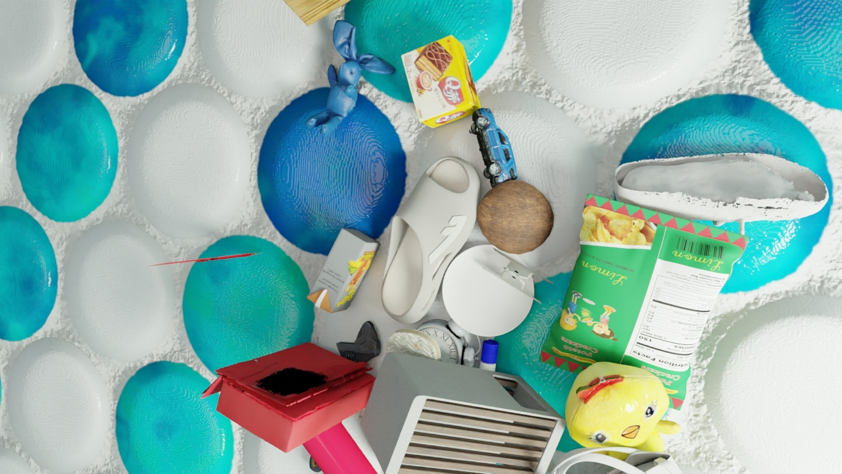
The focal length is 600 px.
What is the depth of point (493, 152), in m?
0.850
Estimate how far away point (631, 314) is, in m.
0.751
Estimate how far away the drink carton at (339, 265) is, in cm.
94.6
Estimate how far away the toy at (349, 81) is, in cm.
93.3
